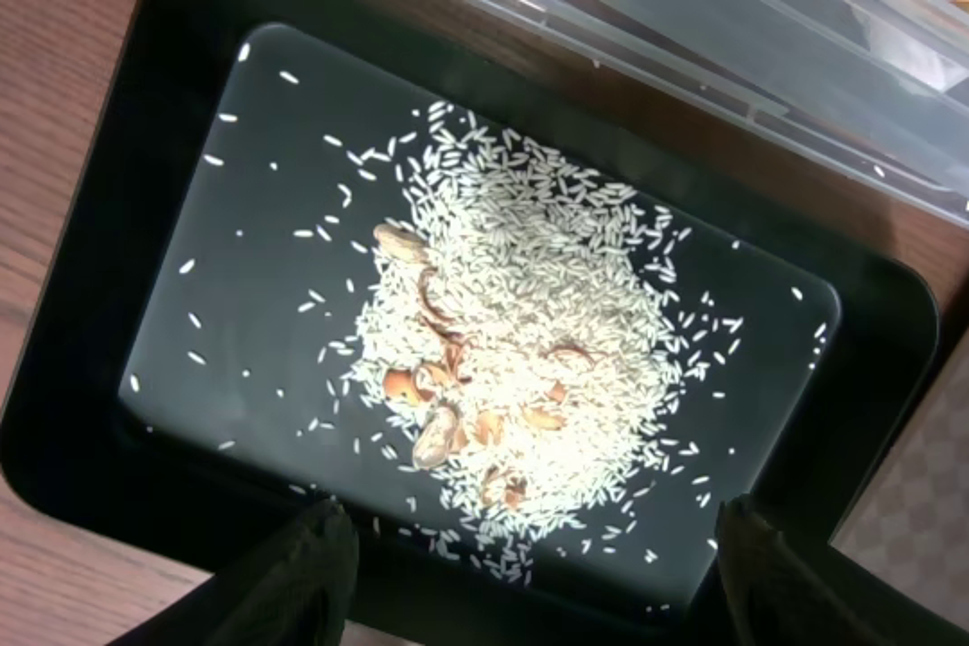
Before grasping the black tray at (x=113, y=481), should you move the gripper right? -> no
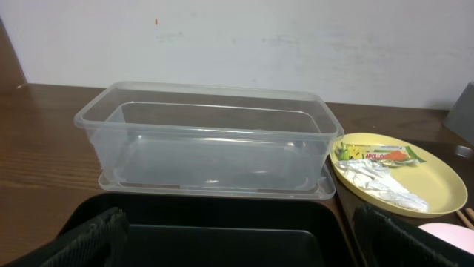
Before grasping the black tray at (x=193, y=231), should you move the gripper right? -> no
